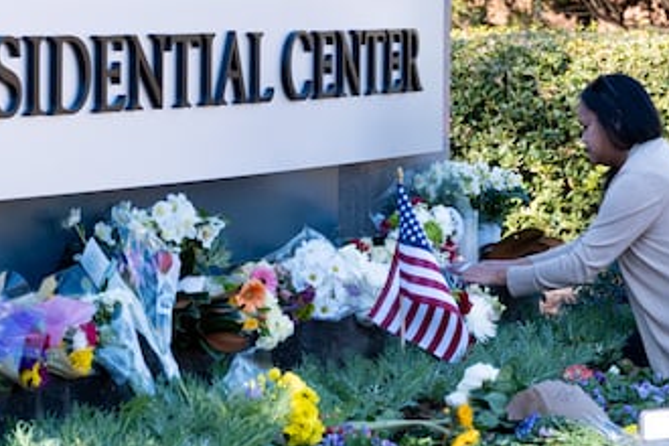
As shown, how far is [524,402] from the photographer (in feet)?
19.5

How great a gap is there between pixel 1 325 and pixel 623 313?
3.13m

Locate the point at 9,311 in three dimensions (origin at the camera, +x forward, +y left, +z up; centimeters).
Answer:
(566, 96, -26)

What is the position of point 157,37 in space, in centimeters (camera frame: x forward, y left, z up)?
(637, 59, 62)

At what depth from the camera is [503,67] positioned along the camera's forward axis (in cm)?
1048

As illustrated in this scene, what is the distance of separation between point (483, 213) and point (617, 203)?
138 cm

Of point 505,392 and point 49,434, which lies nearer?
point 49,434

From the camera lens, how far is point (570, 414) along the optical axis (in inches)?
230

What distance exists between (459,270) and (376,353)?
44cm

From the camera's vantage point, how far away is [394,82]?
7.49 metres

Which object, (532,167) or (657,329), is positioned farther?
(532,167)

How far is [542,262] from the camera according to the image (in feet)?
22.3

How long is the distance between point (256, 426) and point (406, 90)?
2634mm

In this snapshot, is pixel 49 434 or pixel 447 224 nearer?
pixel 49 434

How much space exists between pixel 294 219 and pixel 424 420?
160 cm

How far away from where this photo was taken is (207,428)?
528 cm

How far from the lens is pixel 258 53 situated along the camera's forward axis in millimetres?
6760

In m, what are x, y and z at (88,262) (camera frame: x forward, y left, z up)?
(6.15, 0.79, -0.13)

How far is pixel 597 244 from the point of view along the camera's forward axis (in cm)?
672

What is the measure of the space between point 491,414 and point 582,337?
4.97 feet

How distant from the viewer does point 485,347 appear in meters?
6.92

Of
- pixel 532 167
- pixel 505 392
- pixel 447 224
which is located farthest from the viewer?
pixel 532 167

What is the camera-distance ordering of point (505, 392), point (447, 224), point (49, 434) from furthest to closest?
point (447, 224) → point (505, 392) → point (49, 434)
